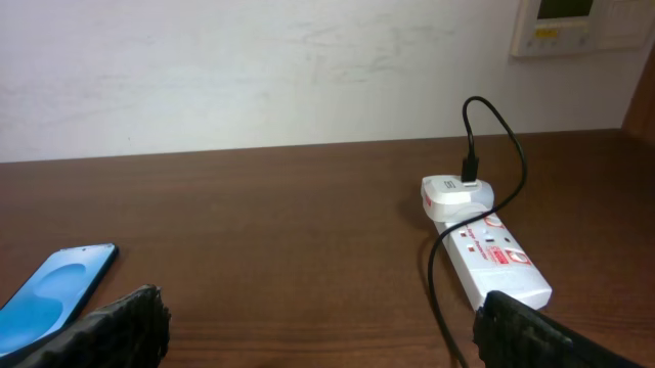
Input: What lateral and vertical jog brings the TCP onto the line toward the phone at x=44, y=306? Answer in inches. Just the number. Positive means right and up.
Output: (-10.4, -6.4)
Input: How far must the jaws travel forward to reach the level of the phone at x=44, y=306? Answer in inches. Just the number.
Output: 6.3
